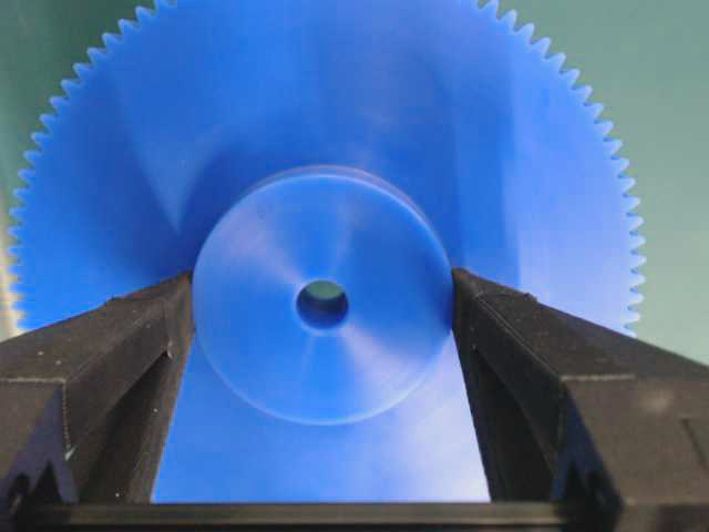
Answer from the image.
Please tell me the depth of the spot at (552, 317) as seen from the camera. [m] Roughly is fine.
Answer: 0.13 m.
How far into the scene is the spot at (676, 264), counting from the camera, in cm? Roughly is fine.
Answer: 27 cm.
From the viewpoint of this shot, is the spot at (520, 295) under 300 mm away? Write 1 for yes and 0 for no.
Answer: 1
